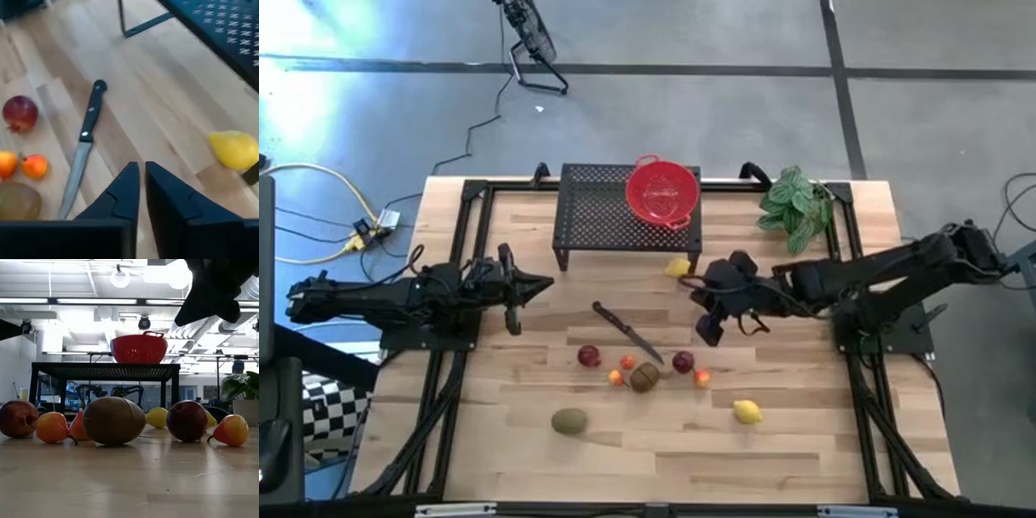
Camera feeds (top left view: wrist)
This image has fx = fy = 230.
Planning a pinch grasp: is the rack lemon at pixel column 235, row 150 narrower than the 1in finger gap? No.
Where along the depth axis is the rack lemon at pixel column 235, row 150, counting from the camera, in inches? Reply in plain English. Looking through the camera, the rack lemon at pixel column 235, row 150 is about 10.4in away.
